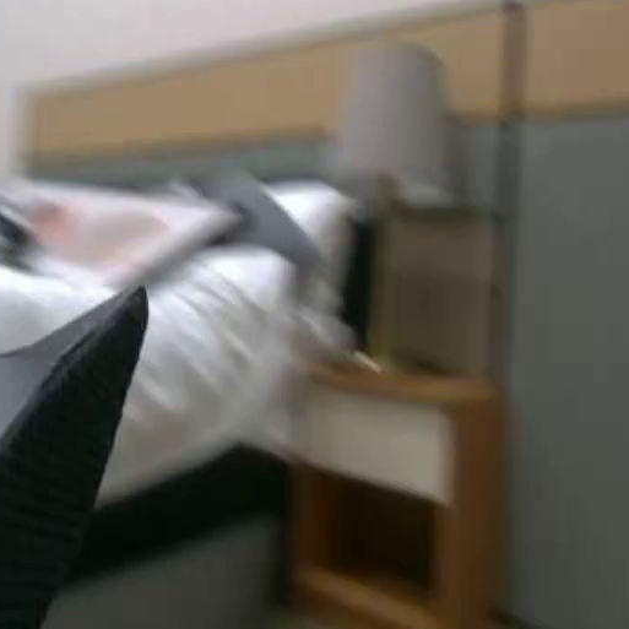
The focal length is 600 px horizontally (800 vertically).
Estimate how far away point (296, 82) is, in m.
1.751
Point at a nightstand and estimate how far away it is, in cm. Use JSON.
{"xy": [396, 556], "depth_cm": 153.2}
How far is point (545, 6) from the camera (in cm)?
134.3
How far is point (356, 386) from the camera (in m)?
1.266
